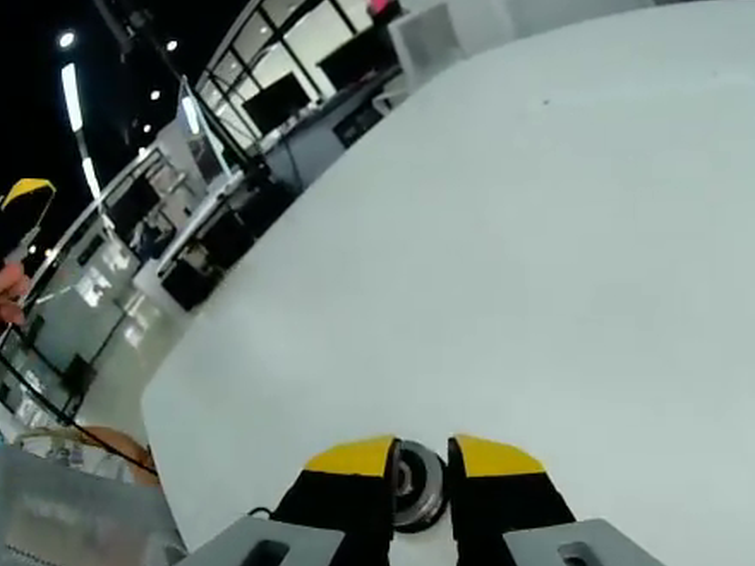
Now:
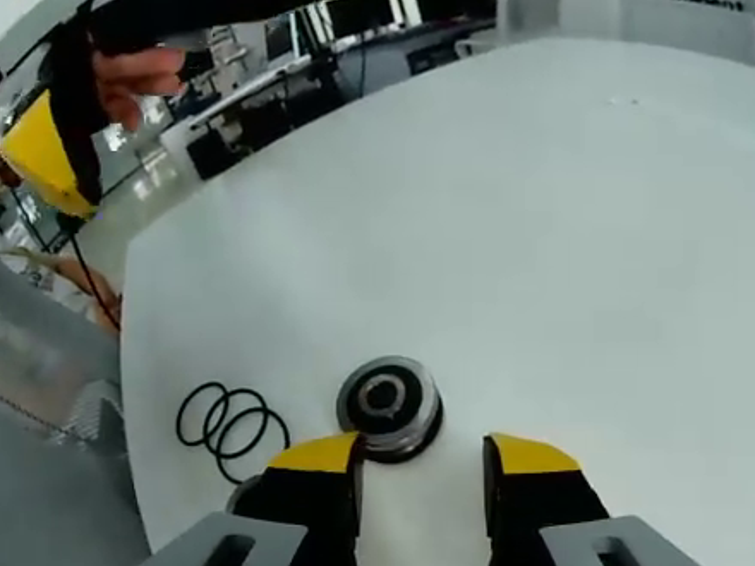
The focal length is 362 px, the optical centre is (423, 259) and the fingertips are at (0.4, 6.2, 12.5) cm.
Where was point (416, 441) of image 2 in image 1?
[433, 509]
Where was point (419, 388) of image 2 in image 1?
[423, 466]
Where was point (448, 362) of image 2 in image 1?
[457, 409]
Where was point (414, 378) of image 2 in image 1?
[415, 457]
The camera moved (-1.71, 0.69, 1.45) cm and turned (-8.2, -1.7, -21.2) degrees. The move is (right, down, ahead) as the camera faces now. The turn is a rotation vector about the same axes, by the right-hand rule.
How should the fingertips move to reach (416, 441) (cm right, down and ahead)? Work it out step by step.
Match in image 1: (433, 509)
Lens distortion: too large to triangulate
Estimated depth ≈ 12.5 cm
Right of the camera ≈ -0.3 cm
Down from the camera ≈ 6.9 cm
Offset = (right, down, depth) - fingertips = (-0.3, 6.9, 12.5) - (0.4, 6.2, 12.5) = (-0.7, 0.7, 0.0) cm
Between the fingers? yes
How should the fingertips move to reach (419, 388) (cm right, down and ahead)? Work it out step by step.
Match in image 1: (423, 466)
Lens distortion: too large to triangulate
Estimated depth ≈ 13.2 cm
Right of the camera ≈ -0.1 cm
Down from the camera ≈ 4.9 cm
Offset = (right, down, depth) - fingertips = (-0.1, 4.9, 13.2) - (0.4, 6.2, 12.5) = (-0.5, -1.3, 0.7) cm
Between the fingers? maybe
